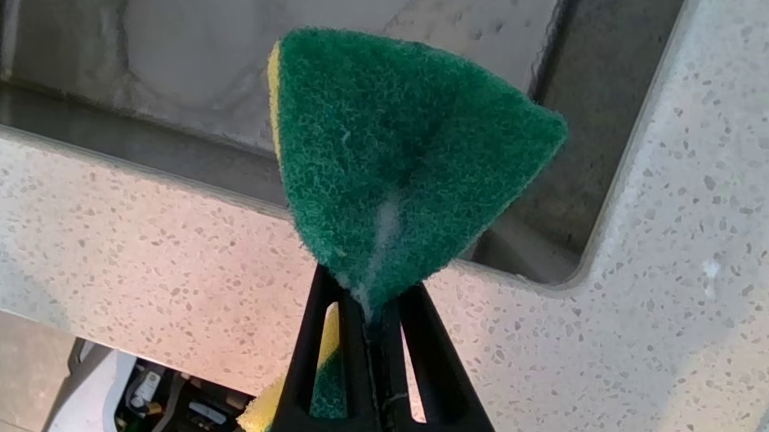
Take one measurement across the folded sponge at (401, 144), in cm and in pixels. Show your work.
Physical size ≈ 5.1 cm
Edges: (303, 28), (479, 236)
Size in pixels = √((479 - 303)² + (236 - 28)²) = 272 px
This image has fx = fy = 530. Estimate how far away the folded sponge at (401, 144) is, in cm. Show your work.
Depth = focal length × physical size / size in pixels = 530 × 5.1 / 272 = 9.9 cm
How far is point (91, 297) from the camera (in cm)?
29.5
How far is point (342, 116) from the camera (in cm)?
9.7
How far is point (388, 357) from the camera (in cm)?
9.4
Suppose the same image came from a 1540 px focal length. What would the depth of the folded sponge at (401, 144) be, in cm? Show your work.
Depth = focal length × physical size / size in pixels = 1540 × 5.1 / 272 = 28.9 cm
